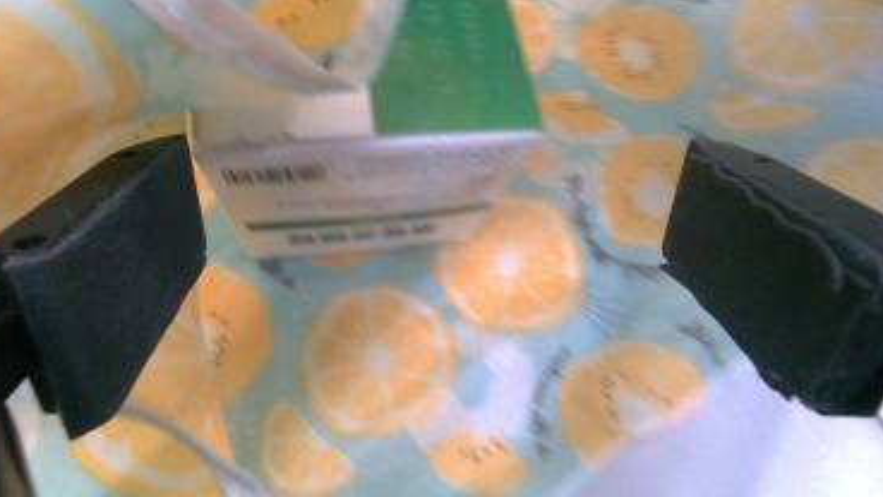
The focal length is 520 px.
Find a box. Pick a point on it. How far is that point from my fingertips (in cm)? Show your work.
Where the fingertips would meet: at (421, 186), depth: about 10.8 cm
Box: at (375, 169), depth: about 12.3 cm
Forward = object depth - fingertip depth = 12.3 - 10.8 = 1.5 cm
Right of the fingertips: about -1.0 cm
Down from the fingertips: about -0.5 cm
Distance = sqrt(forward^2 + right^2 + down^2) = sqrt(1.5^2 + (-1.0)^2 + (-0.5)^2) = 1.9 cm
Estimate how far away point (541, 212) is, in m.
0.187
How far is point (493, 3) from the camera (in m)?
0.131
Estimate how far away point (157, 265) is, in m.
0.078
